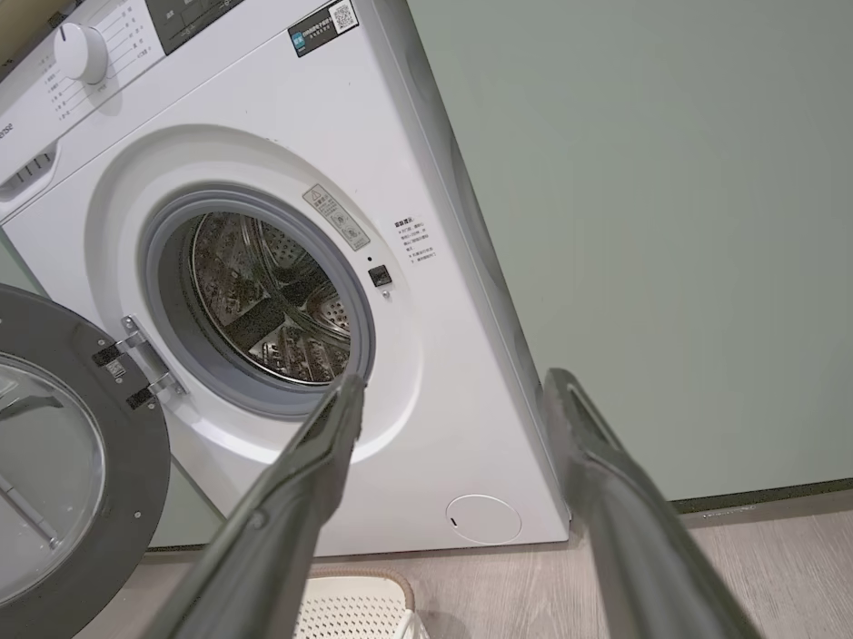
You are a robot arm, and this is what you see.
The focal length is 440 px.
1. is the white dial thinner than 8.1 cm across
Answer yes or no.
yes
